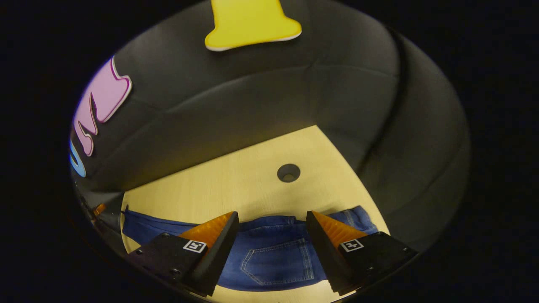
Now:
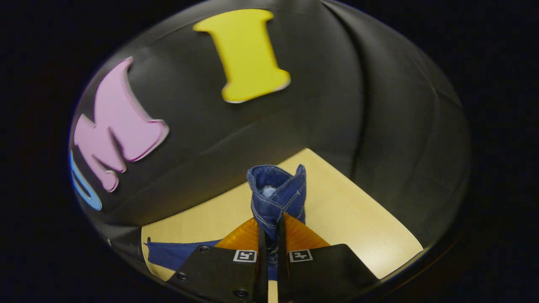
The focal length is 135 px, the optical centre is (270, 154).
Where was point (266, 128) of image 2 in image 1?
[260, 90]
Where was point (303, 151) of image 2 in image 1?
[309, 127]
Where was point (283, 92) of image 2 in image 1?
[291, 44]
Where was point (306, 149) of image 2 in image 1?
[313, 125]
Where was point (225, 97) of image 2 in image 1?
[207, 44]
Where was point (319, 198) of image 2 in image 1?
[314, 197]
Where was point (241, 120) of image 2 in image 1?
[225, 75]
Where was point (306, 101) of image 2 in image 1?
[323, 63]
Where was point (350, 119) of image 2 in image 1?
[375, 101]
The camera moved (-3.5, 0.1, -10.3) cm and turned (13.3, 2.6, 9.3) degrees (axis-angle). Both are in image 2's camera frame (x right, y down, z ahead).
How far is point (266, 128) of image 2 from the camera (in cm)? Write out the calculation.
Match in image 1: (260, 90)
Lens distortion: too large to triangulate
Depth by eye ≈ 35.1 cm
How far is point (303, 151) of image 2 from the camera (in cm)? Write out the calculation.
Match in image 1: (309, 127)
Lens distortion: small
With the camera's turn undone = (309, 127) rotated by (-13.3, -2.6, -9.3) degrees = (299, 153)
Disparity in x = 299 - 303 = -4 px, too small to triangulate
Depth by eye ≈ 47.7 cm
